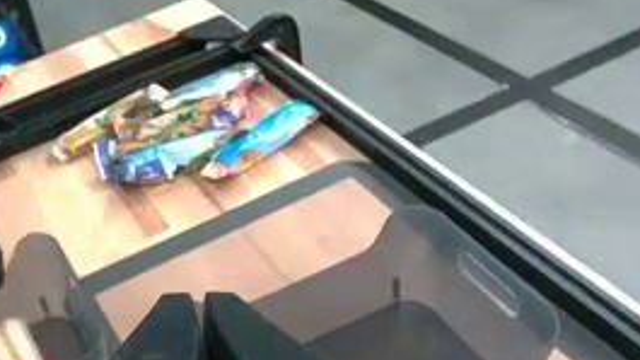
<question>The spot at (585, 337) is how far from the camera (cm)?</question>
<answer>56.0 cm</answer>
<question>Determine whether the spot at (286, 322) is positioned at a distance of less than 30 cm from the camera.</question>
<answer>no</answer>
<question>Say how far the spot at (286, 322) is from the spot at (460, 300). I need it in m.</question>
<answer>0.114 m</answer>
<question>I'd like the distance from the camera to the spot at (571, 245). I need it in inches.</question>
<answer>71.9 in</answer>
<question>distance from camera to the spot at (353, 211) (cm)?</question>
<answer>67.2 cm</answer>
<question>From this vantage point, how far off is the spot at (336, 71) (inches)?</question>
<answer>97.2 in</answer>
